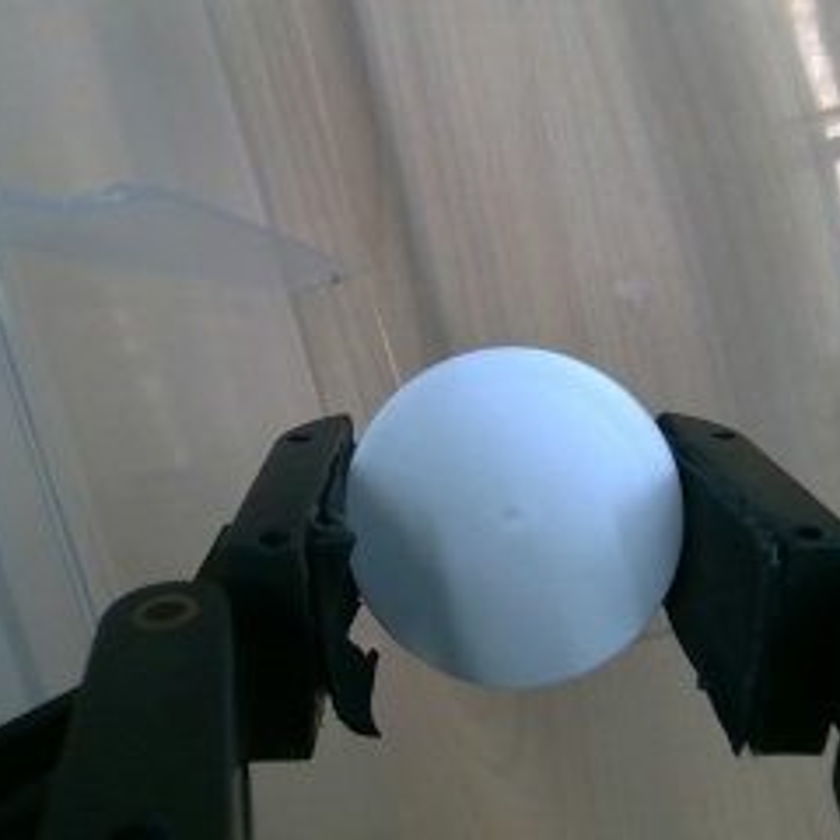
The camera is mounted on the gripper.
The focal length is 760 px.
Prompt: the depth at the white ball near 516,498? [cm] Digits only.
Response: 8.7

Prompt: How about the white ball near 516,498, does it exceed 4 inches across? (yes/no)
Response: No

